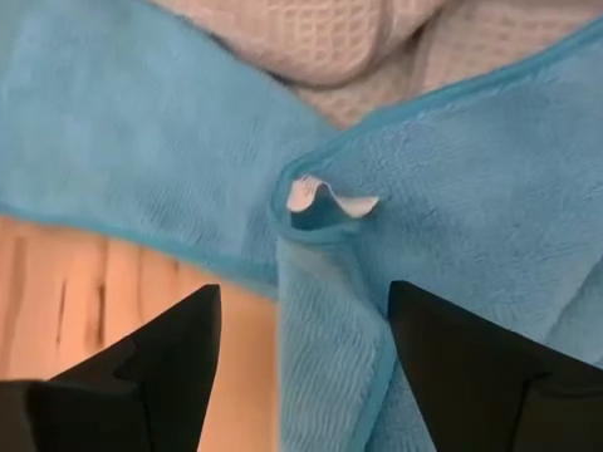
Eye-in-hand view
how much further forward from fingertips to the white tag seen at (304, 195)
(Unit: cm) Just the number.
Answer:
3.1
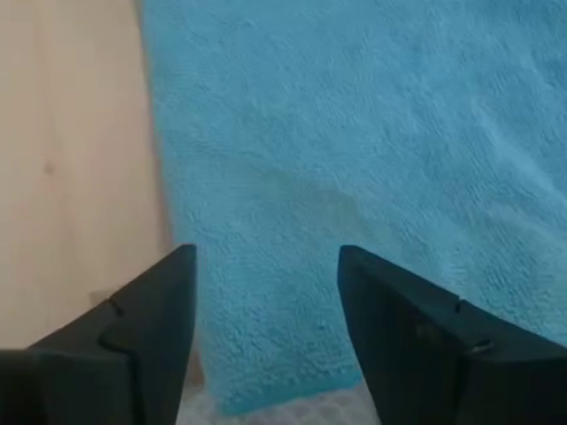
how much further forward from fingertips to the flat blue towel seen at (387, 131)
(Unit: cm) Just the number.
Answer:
6.9
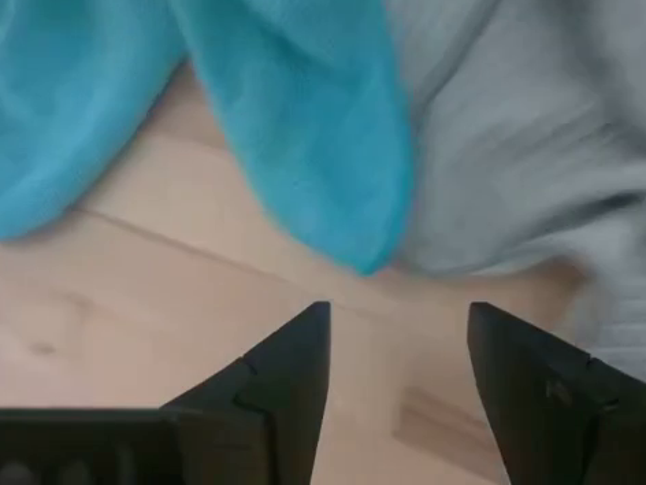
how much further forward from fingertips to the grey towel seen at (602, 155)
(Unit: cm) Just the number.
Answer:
5.3
